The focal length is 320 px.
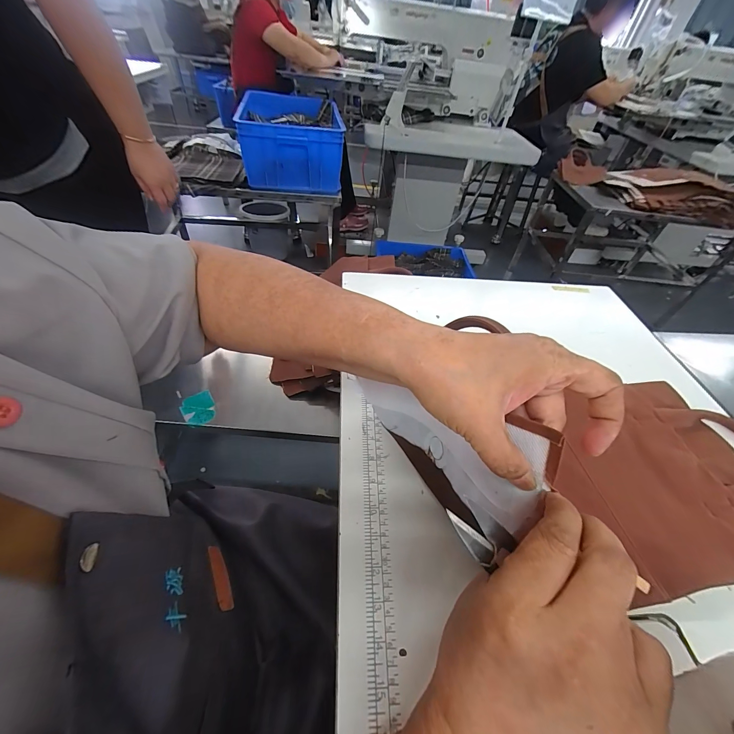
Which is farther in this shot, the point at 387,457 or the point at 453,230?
the point at 453,230

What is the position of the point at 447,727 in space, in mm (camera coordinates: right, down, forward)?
(39, 177, 159)

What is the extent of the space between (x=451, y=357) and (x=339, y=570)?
0.219m

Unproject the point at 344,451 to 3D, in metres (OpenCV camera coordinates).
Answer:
(-0.025, 0.093, 0.356)

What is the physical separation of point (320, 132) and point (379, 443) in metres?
1.160

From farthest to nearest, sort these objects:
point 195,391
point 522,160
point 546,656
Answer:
point 522,160 > point 195,391 > point 546,656

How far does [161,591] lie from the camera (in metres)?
0.214

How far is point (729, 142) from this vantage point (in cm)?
170.6

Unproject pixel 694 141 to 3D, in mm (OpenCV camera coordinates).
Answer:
(1910, -1316, 1888)

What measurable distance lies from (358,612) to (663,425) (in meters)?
0.434

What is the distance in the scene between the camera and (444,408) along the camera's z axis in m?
0.186

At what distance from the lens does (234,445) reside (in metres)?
1.111

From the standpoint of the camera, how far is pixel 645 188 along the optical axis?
153.4 cm

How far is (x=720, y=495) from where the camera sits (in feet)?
1.168

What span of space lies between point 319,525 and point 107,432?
13.25 inches

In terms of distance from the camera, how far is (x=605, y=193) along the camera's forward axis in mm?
1617

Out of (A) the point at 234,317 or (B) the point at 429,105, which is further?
(B) the point at 429,105

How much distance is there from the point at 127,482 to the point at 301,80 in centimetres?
182.8

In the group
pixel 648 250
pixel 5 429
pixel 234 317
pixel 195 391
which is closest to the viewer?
pixel 5 429

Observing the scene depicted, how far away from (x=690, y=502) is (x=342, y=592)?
0.380 m

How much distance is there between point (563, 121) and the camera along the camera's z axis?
6.318ft

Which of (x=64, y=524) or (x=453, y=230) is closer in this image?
(x=64, y=524)

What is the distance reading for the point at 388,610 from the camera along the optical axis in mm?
266
